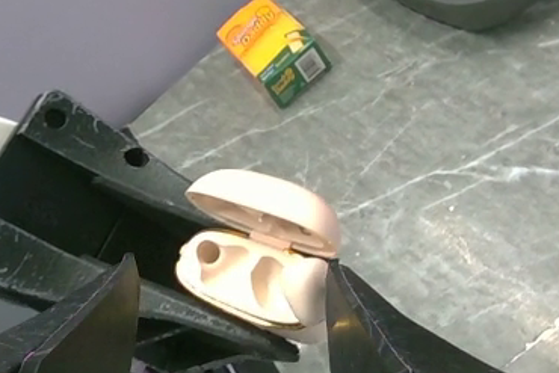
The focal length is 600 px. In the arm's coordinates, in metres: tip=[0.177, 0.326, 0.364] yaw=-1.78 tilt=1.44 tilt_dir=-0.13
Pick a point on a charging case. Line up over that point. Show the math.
Charging case: at (259, 269)
Where the gripper would land: (286, 314)
Error right in the picture ≈ -0.007 m
Error up in the picture ≈ 0.014 m
Picture right, in the arm's axes = (cos(yaw), sin(yaw)) = (cos(-1.78), sin(-1.78)) = (-0.208, -0.978)
Picture up, in the arm's axes = (-sin(yaw), cos(yaw)) = (0.978, -0.208)
Move = error right × picture right + error up × picture up = -0.007 × (-0.208, -0.978) + 0.014 × (0.978, -0.208) = (0.015, 0.004) m
Target = tip + move = (0.177, 0.326) + (0.015, 0.004) = (0.192, 0.330) m
Distance to move = √(0.015² + 0.004²) = 0.016 m
Already lined up (within 0.02 m)? 0.016 < 0.02, so yes
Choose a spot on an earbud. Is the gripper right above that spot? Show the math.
Earbud: at (305, 277)
Where the gripper would land: (286, 314)
Error right in the picture ≈ 0.009 m
Error up in the picture ≈ 0.007 m
Picture right, in the arm's axes = (cos(yaw), sin(yaw)) = (cos(-1.78), sin(-1.78)) = (-0.208, -0.978)
Picture up, in the arm's axes = (-sin(yaw), cos(yaw)) = (0.978, -0.208)
Move = error right × picture right + error up × picture up = 0.009 × (-0.208, -0.978) + 0.007 × (0.978, -0.208) = (0.005, -0.010) m
Target = tip + move = (0.177, 0.326) + (0.005, -0.010) = (0.182, 0.316) m
Distance to move = √(0.005² + (-0.010)²) = 0.011 m
Lined up (within 0.02 m)? 0.011 < 0.02, so yes
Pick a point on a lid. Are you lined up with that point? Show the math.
Lid: at (251, 201)
Where the gripper would land: (286, 314)
Error right in the picture ≈ -0.001 m
Error up in the picture ≈ 0.027 m
Picture right, in the arm's axes = (cos(yaw), sin(yaw)) = (cos(-1.78), sin(-1.78)) = (-0.208, -0.978)
Picture up, in the arm's axes = (-sin(yaw), cos(yaw)) = (0.978, -0.208)
Move = error right × picture right + error up × picture up = -0.001 × (-0.208, -0.978) + 0.027 × (0.978, -0.208) = (0.027, -0.005) m
Target = tip + move = (0.177, 0.326) + (0.027, -0.005) = (0.204, 0.321) m
Distance to move = √(0.027² + (-0.005)²) = 0.027 m
Lined up (within 0.02 m)? 0.027 ≥ 0.02, so no
